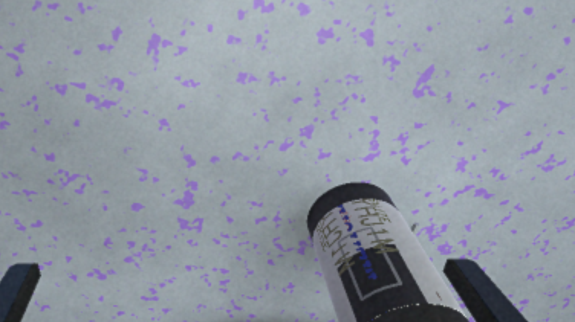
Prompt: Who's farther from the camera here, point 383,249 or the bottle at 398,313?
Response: Point 383,249

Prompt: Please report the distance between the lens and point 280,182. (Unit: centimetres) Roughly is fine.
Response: 23 cm

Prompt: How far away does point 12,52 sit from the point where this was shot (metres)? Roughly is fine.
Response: 0.17 m

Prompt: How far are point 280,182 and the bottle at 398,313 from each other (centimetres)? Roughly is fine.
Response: 9 cm

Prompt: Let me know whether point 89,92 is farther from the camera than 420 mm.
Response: Nope

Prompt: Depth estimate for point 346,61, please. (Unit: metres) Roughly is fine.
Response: 0.20 m

